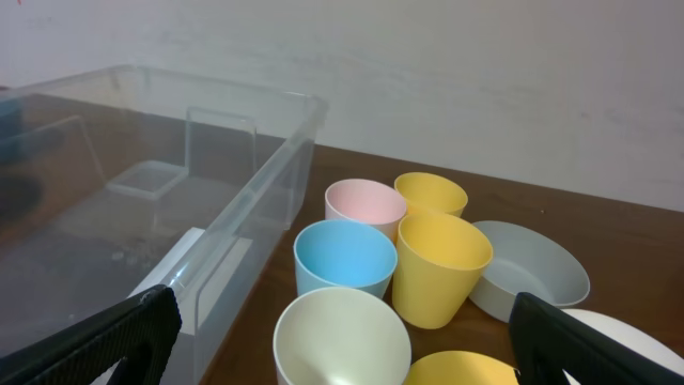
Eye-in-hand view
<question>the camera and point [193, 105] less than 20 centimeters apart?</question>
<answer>No.</answer>
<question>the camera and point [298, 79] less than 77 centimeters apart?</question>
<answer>Yes.</answer>
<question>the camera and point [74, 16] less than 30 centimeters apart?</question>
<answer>No.</answer>
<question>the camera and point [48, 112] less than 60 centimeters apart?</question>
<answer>Yes.</answer>
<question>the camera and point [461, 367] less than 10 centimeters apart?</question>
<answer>No.</answer>
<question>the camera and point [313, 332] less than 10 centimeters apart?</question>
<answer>No.</answer>
